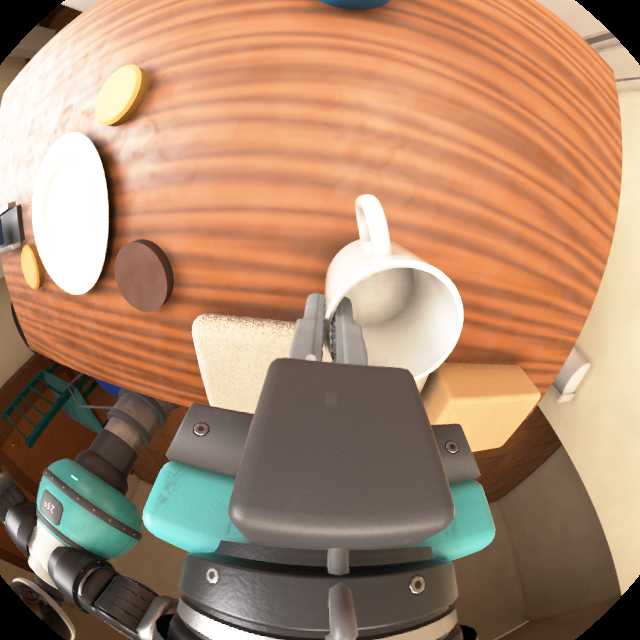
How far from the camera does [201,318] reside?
0.868ft

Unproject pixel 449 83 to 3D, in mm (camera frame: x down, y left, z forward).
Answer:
(-247, -135, 146)

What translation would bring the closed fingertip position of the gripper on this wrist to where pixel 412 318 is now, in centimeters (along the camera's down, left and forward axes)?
(0.8, -7.5, 3.7)

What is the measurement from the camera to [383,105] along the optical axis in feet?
0.558

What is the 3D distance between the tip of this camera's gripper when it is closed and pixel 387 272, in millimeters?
76

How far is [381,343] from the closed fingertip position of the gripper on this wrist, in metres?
0.066

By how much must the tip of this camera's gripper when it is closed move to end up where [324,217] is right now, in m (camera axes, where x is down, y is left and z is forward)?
(-0.093, 0.001, 0.063)

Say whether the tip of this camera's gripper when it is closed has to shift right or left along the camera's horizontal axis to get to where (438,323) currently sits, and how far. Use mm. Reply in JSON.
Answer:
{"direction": "right", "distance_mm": 81}

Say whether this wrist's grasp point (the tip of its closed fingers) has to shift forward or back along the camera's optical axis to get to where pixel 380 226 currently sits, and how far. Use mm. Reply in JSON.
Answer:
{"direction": "back", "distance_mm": 45}

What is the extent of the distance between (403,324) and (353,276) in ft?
0.343

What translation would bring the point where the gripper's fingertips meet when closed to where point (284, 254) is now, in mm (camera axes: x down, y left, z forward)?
(-59, 43, 83)

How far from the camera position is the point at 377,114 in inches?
6.92

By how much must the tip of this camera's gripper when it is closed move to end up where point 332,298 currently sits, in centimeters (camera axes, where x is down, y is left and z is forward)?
(-0.2, -0.1, -3.2)

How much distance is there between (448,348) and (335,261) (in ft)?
0.351

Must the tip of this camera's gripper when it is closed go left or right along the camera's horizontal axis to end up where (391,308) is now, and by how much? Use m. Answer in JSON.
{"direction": "right", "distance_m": 0.062}

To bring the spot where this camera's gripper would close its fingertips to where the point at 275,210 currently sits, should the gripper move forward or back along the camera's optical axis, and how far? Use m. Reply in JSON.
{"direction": "forward", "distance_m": 0.061}

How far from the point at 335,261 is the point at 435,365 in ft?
0.356

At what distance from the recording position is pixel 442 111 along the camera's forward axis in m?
0.165

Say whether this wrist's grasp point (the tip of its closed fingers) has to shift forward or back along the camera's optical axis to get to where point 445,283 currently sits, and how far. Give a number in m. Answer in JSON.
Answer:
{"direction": "back", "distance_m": 0.041}

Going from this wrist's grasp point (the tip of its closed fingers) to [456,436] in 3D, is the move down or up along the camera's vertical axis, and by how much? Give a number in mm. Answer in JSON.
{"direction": "down", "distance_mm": 43}
